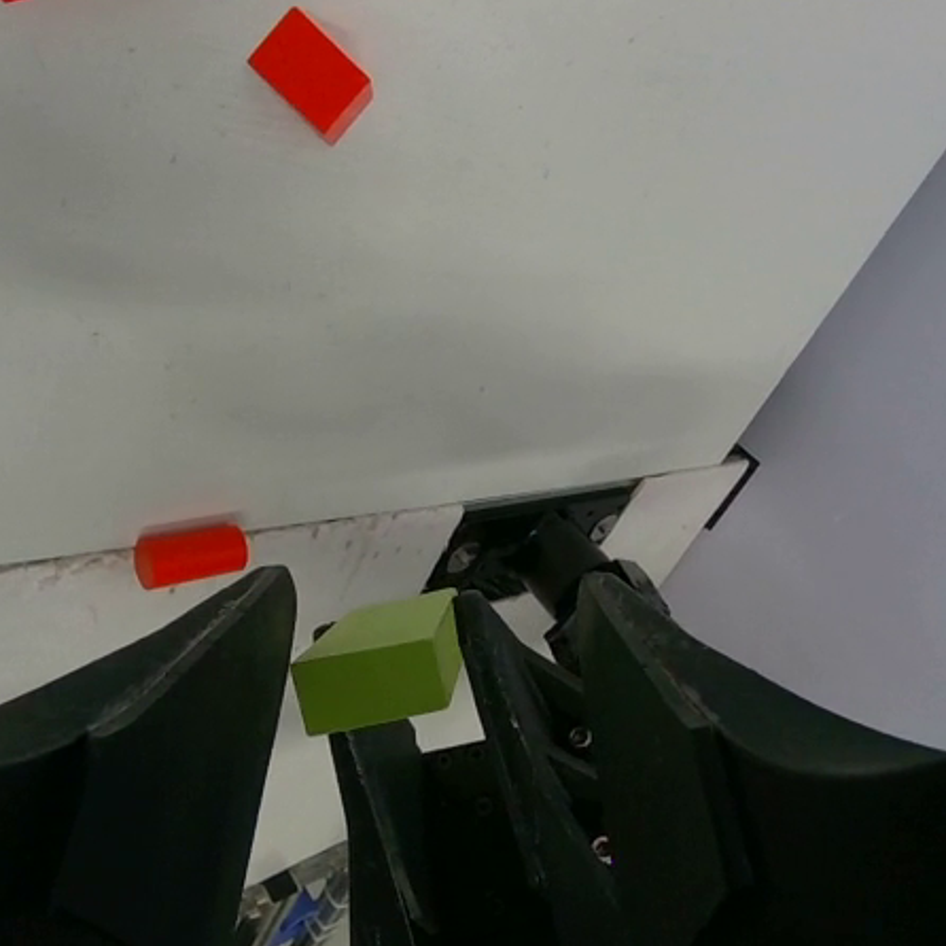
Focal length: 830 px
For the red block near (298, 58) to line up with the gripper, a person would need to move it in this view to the right.
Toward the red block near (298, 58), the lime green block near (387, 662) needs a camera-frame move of 4.4 cm left, 17.5 cm up and 14.1 cm forward.
